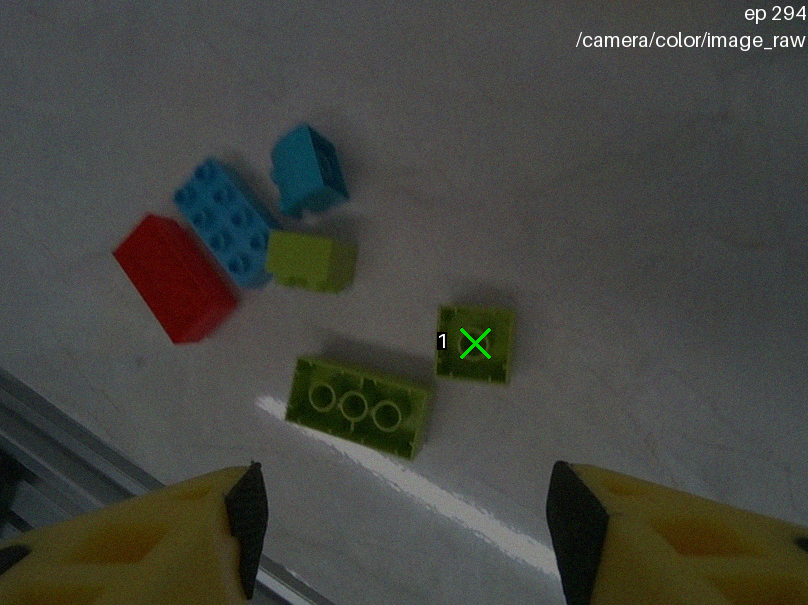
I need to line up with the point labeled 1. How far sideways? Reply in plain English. About 3.1 cm to the right, I think.
